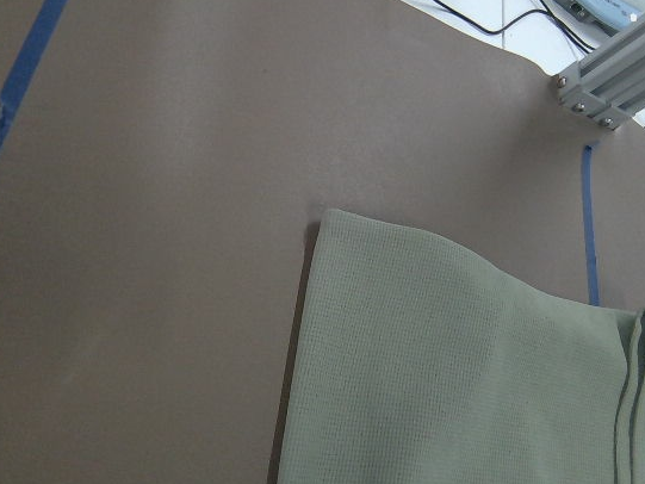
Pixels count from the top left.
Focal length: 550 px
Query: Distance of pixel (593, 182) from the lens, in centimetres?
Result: About 45.5 centimetres.
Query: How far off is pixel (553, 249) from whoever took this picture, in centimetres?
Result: 40.8 centimetres or so.
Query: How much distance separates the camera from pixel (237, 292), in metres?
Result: Estimated at 0.291 metres.
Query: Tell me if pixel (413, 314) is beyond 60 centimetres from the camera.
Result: no
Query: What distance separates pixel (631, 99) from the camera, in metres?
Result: That's 0.451 metres.
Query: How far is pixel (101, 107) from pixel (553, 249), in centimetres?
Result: I'd say 31.8 centimetres.
